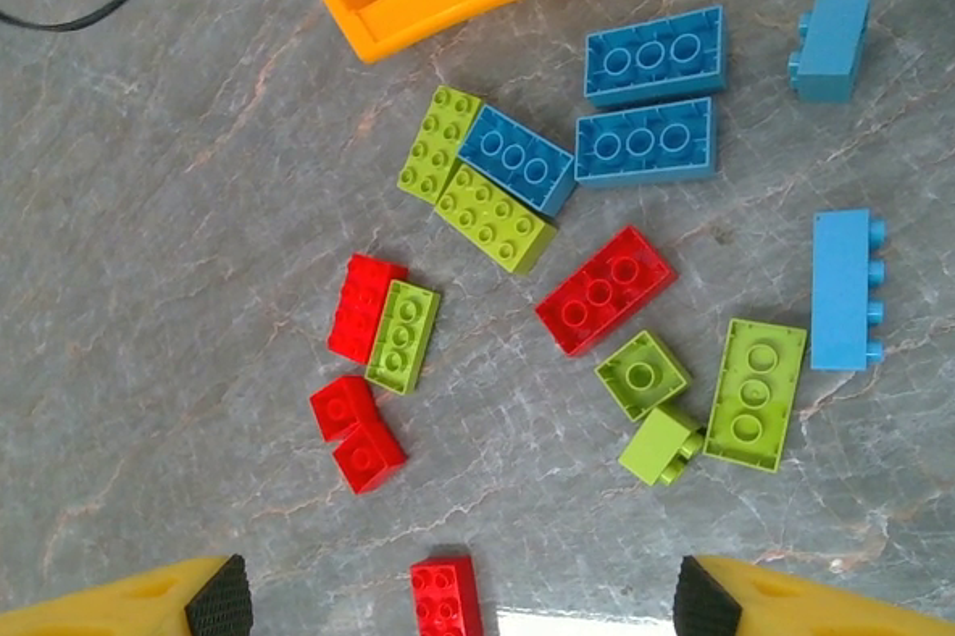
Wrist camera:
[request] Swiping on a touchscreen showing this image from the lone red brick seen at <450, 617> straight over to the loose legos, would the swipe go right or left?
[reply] right
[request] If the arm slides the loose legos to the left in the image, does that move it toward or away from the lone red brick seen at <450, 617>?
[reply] toward
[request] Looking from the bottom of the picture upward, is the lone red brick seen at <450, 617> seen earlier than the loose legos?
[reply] yes
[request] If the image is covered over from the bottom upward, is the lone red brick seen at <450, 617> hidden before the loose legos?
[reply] yes
